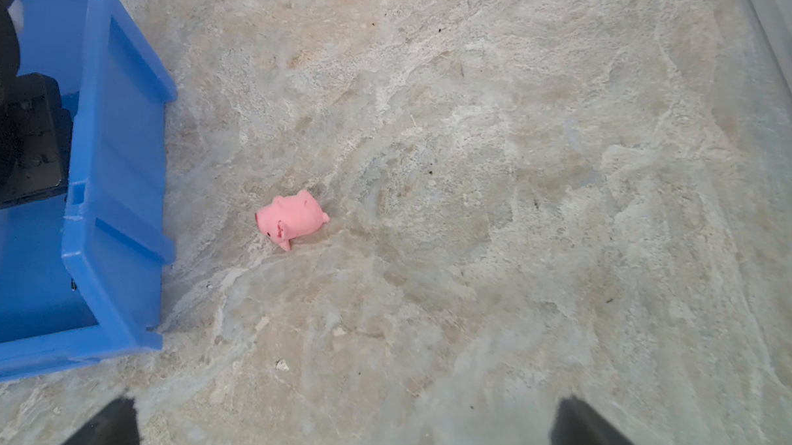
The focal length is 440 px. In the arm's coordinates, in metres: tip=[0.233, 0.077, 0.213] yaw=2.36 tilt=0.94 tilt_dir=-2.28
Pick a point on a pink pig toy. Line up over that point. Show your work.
Pink pig toy: pixel (295, 214)
Spot straight below the gripper: (376, 410)
Gap right in the picture: about -0.052 m
Gap up in the picture: about 0.113 m
Picture right, in the arm's axes = (cos(yaw), sin(yaw)) = (cos(2.36), sin(2.36)) = (-0.710, 0.704)
Picture up, in the arm's axes = (-sin(yaw), cos(yaw)) = (-0.704, -0.710)
Move = gap right * picture right + gap up * picture up = -0.052 * (-0.710, 0.704) + 0.113 * (-0.704, -0.710) = (-0.043, -0.117) m
New position = tip + move = (0.233, 0.077) + (-0.043, -0.117) = (0.190, -0.040) m
Length of the move = sqrt((-0.043)^2 + (-0.117)^2) = 0.125 m
Already lined up (within 0.02 m)? 0.125 >= 0.02, so no
